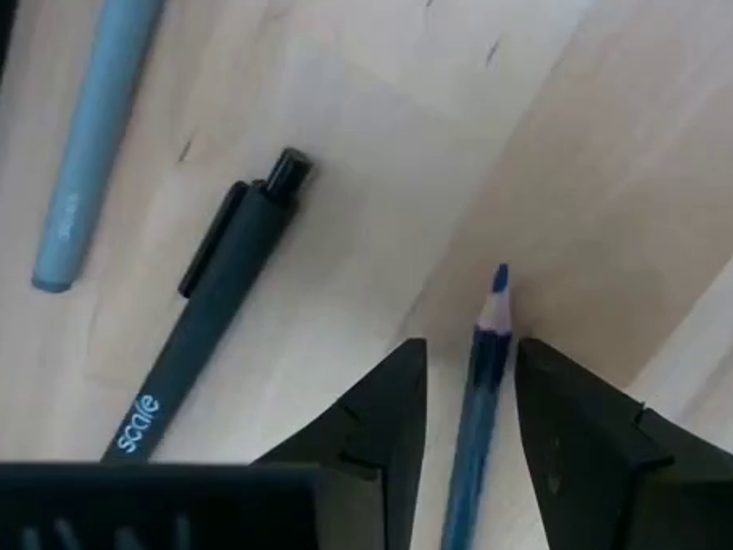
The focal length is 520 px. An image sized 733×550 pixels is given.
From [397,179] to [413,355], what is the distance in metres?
0.034

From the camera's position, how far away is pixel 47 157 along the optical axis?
120 millimetres

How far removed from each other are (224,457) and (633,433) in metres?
0.102

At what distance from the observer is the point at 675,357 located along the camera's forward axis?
96mm

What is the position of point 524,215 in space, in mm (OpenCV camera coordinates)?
(30, -11, 96)

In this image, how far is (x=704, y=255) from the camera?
0.090m

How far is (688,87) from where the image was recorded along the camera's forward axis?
3.26 inches

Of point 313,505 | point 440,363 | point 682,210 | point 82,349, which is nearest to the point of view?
point 313,505

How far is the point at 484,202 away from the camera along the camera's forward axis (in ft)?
0.321

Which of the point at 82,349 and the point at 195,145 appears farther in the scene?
the point at 82,349

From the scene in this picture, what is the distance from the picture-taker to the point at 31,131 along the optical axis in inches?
4.70

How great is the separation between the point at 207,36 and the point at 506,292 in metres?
0.076

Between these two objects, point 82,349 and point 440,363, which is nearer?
point 440,363

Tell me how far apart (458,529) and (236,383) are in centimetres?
6.2

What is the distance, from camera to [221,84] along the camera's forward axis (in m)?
0.105

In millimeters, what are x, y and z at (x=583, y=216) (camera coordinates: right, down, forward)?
(41, -11, 94)

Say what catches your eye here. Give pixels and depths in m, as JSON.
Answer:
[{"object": "blue pencil", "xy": [482, 376], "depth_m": 0.106}]

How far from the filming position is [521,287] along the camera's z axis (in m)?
0.101
